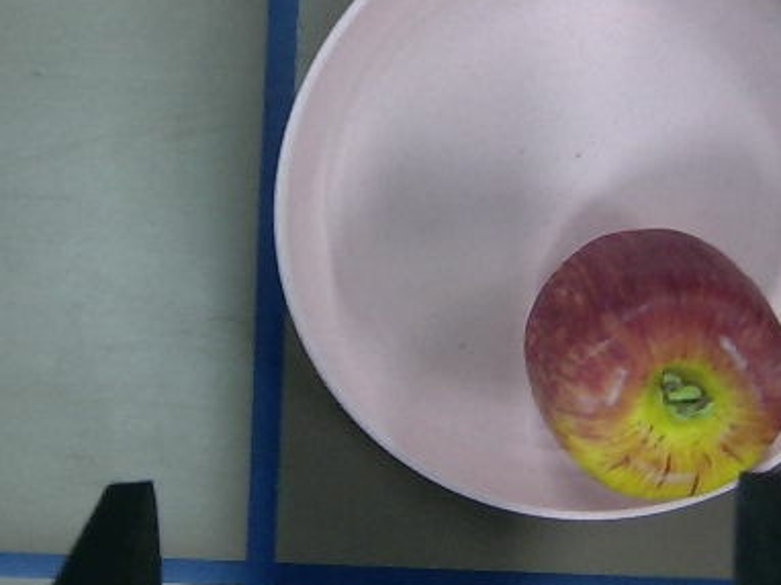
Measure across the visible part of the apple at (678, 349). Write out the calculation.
Real span ≈ 6.7 cm
Opposite edges: (554, 433), (761, 294)
Span in pixels = sqrt((761 - 554)^2 + (433 - 294)^2) = 249 px
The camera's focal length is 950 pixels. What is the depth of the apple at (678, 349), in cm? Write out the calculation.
Distance = focal length * real span / span in pixels = 950 * 6.7 / 249 = 25.6 cm
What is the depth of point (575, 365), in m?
0.252
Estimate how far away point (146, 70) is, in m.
0.302
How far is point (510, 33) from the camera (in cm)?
29.5
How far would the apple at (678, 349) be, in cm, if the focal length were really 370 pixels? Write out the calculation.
Distance = focal length * real span / span in pixels = 370 * 6.7 / 249 = 10.0 cm
